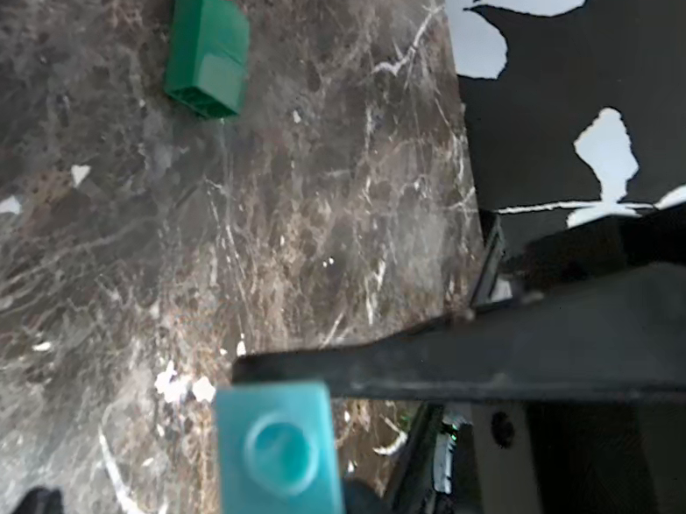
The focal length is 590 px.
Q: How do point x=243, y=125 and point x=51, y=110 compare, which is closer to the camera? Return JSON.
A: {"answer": "point x=51, y=110"}
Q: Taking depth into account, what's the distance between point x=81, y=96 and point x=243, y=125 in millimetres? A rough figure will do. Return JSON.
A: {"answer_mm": 96}
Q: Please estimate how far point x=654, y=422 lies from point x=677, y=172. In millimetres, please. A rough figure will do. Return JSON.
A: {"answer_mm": 596}
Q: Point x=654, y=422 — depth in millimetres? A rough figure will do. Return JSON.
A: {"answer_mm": 130}
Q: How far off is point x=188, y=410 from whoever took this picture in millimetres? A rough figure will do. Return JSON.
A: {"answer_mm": 227}
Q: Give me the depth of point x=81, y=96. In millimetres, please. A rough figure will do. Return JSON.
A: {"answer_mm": 173}
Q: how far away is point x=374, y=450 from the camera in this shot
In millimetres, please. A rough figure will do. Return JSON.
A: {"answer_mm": 392}
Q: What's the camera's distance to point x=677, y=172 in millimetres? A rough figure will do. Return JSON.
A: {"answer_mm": 659}
